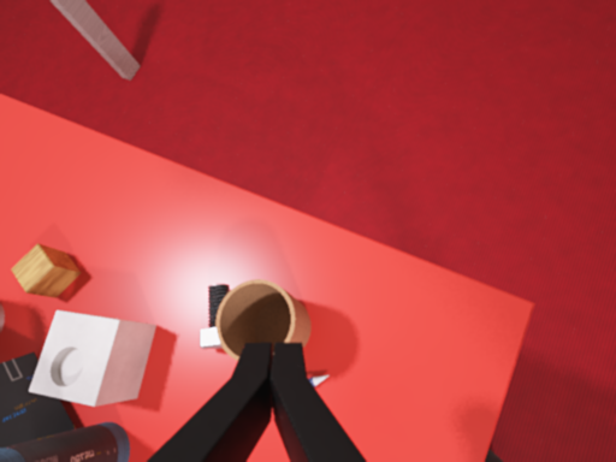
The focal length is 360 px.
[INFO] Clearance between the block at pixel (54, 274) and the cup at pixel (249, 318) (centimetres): 19.3
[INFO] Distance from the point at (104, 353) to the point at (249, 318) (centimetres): 11.5
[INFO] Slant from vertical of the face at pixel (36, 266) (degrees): 90
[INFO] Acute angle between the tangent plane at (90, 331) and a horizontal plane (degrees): 0
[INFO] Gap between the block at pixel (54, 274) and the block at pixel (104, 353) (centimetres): 5.2
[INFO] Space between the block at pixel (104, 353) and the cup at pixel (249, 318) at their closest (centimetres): 9.3
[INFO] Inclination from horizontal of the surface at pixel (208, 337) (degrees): 0
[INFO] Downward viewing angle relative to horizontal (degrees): 68
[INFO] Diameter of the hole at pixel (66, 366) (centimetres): 3.0
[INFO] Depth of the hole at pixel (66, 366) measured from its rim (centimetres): 0.8
